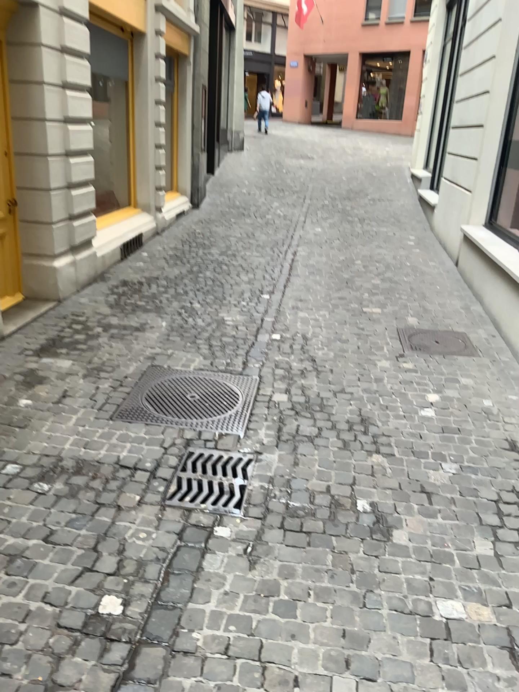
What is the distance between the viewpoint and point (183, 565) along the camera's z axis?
2340 millimetres

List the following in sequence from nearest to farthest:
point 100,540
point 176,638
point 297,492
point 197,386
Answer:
point 176,638
point 100,540
point 297,492
point 197,386

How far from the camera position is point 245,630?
202 centimetres

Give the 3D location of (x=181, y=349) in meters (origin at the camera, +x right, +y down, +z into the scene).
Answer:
(-0.60, 0.08, 4.49)

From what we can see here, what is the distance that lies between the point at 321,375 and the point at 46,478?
6.72 ft

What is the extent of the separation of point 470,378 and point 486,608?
230cm

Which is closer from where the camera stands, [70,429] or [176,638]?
[176,638]

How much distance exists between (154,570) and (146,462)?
84cm

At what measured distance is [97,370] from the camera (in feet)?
13.4

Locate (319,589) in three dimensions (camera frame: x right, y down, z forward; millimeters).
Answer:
(235, 972, 2236)

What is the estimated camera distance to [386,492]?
9.45 ft

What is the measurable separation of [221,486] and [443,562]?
3.56ft

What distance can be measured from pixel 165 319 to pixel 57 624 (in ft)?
10.3

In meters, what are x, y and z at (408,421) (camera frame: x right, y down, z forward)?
(0.93, 0.52, 3.57)

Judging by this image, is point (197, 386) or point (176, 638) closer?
point (176, 638)

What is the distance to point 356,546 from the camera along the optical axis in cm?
249

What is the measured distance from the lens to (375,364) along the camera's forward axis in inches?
172

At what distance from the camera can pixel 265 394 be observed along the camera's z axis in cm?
388

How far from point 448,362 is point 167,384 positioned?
2.19 m

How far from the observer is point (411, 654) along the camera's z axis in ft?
6.37

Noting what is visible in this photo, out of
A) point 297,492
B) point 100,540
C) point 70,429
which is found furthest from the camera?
point 70,429

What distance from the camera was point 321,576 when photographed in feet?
7.59
